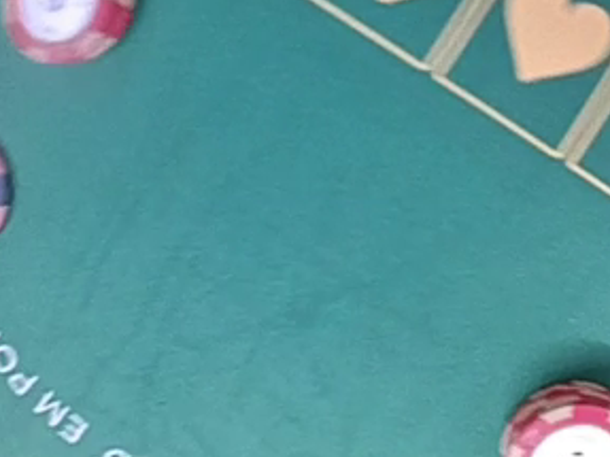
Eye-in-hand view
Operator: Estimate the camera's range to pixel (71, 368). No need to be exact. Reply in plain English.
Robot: The distance from the camera to pixel (71, 368) is 236 mm.
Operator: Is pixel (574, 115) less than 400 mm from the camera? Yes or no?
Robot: yes
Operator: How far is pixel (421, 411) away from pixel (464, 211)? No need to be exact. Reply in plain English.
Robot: As the crow flies, pixel (421, 411) to pixel (464, 211) is 63 mm.
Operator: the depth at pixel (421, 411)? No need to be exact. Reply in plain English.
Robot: From the lens, pixel (421, 411) is about 215 mm away.
